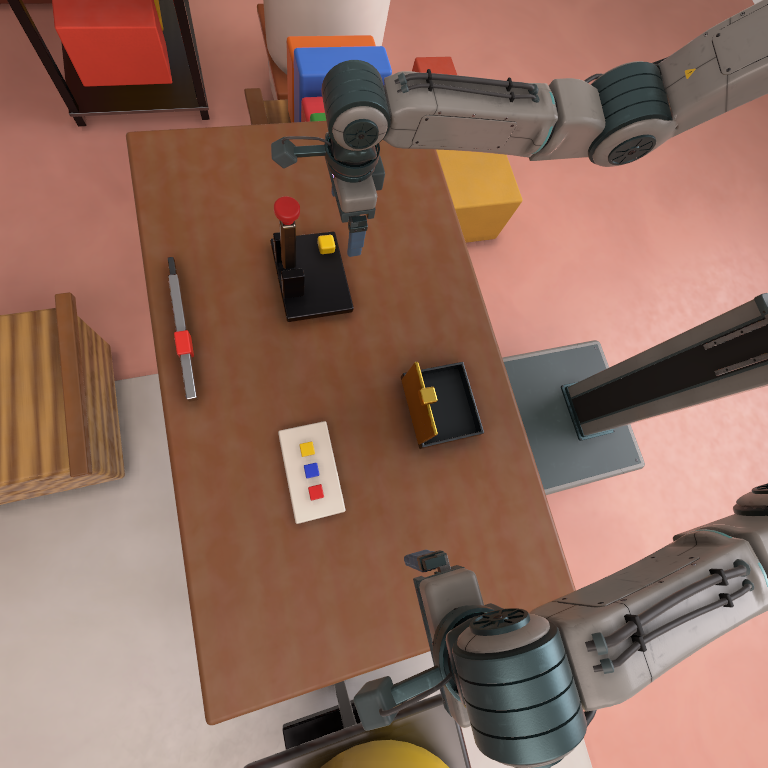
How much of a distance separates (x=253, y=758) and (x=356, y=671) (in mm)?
917

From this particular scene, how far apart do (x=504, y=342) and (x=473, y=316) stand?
0.956 metres

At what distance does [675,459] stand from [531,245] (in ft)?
3.334

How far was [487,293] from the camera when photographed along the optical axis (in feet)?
6.029

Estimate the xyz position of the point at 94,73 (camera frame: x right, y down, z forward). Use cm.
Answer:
(-94.2, -101.0, 151.0)

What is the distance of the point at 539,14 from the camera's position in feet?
7.666

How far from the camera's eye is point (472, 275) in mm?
907

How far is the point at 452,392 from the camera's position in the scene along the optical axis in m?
0.827

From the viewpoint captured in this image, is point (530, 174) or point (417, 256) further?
point (530, 174)

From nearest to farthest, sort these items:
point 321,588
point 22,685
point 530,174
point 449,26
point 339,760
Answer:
point 321,588
point 339,760
point 22,685
point 530,174
point 449,26

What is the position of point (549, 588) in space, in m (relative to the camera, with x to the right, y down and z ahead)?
(0.274, 0.338, 0.768)

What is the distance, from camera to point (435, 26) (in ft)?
7.172

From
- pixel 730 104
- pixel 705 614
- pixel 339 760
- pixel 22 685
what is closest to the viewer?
pixel 705 614

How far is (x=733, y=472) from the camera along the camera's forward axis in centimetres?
181.3

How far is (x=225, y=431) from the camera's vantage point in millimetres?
745

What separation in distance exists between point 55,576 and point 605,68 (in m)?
3.105

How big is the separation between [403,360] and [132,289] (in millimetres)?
1209

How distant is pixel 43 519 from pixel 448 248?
1373 mm

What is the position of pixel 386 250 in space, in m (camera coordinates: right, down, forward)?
(0.005, -0.255, 0.888)

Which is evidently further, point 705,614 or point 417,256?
point 417,256

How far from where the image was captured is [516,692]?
269 mm

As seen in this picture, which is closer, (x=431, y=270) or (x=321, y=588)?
(x=321, y=588)

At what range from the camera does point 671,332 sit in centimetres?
194.4
